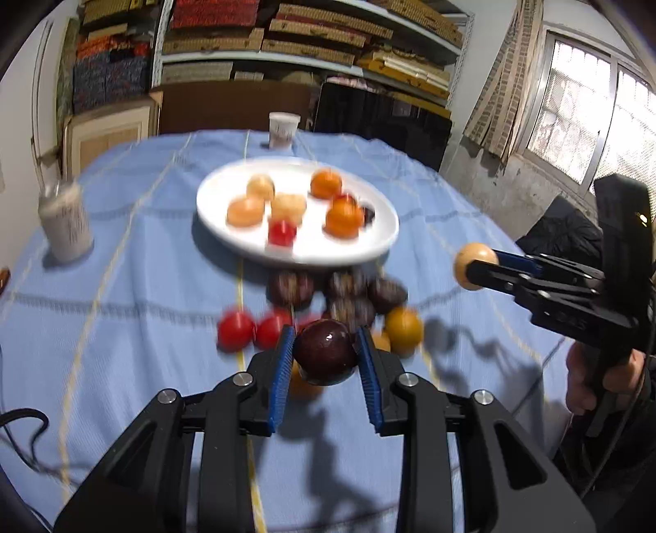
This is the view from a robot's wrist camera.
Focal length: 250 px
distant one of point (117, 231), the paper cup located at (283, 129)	the paper cup located at (283, 129)
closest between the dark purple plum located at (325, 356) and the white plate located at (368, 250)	the dark purple plum
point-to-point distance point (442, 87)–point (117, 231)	1936 millimeters
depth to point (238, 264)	248 millimeters
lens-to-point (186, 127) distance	1032 millimeters
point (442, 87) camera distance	1275 millimeters
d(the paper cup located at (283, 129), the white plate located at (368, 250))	412 millimeters
